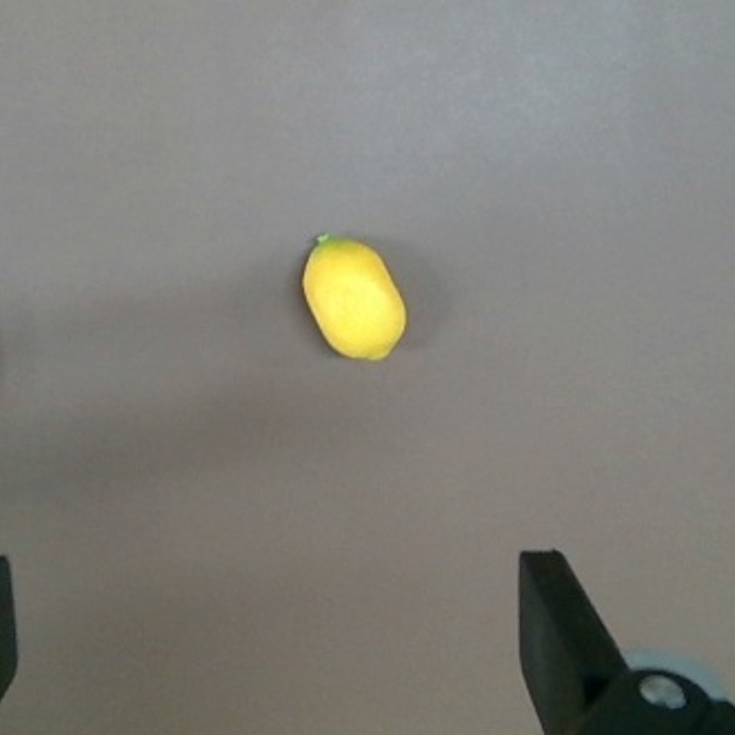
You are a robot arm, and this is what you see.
Is the target, the lemon at (351, 294), left or right of where the fingers are? Right.
How far does the TCP still need to travel forward to reach the level of the lemon at (351, 294)? No need to be exact. That'd be 402 mm.
